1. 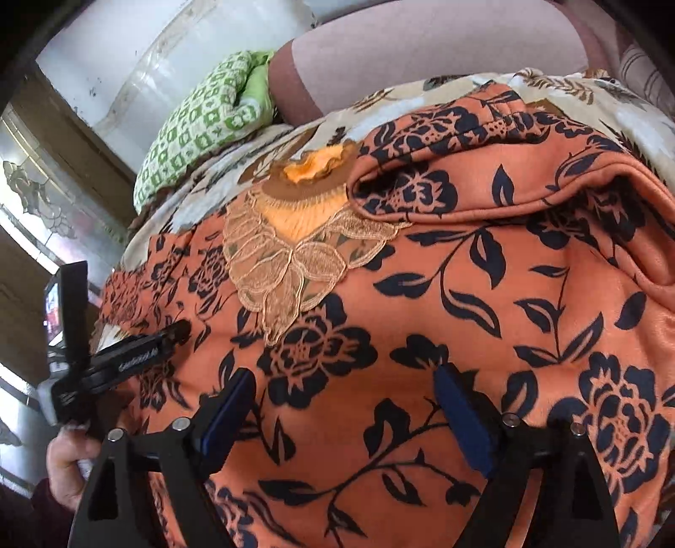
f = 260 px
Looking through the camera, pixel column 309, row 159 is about 24.4 centimeters away.
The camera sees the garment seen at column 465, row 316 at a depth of 10.7 centimeters.
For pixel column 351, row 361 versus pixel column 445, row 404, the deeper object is pixel column 351, row 361.
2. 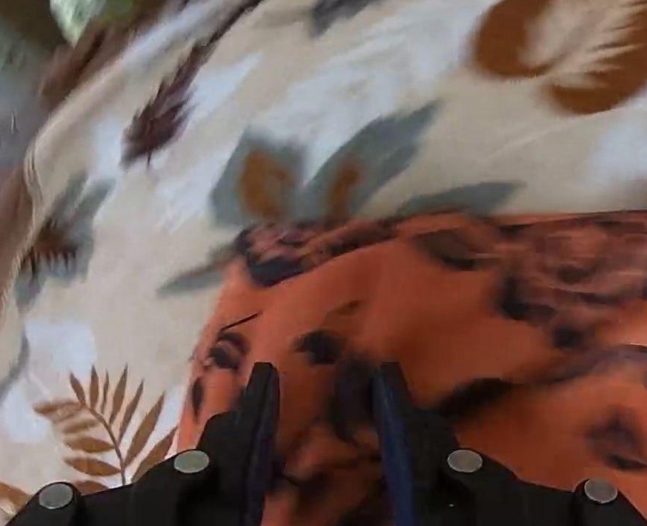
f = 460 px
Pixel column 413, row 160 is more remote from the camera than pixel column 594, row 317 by 9.4 centimeters.
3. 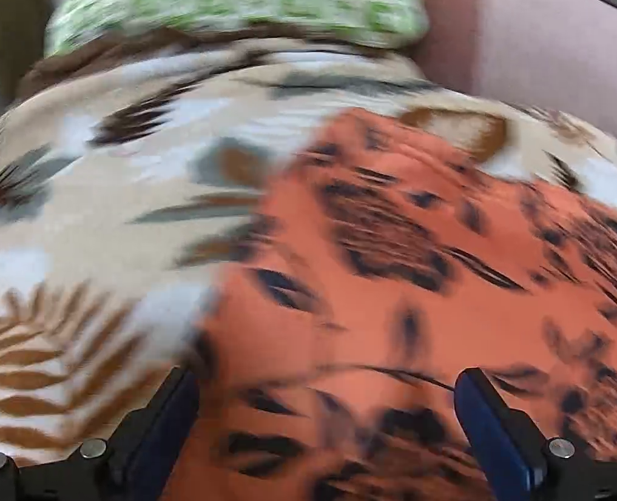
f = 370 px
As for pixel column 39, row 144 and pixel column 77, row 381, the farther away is pixel column 39, row 144.
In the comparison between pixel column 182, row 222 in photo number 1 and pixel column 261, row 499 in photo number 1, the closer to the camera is pixel column 261, row 499 in photo number 1.
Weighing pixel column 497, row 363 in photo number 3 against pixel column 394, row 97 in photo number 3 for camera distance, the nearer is pixel column 497, row 363 in photo number 3.
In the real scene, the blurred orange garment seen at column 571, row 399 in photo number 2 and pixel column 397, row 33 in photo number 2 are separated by 21.6 centimeters, point to point.
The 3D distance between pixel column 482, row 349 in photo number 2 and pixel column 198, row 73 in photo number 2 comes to 28.6 centimeters.
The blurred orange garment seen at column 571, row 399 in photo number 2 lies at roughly 10.9 centimeters from the camera.
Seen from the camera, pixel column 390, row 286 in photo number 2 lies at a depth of 14.4 centimeters.
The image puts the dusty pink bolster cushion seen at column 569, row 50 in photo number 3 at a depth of 36.5 centimeters.
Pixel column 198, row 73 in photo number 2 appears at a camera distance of 31.1 centimeters.
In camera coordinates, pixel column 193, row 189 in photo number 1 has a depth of 44.2 centimeters.
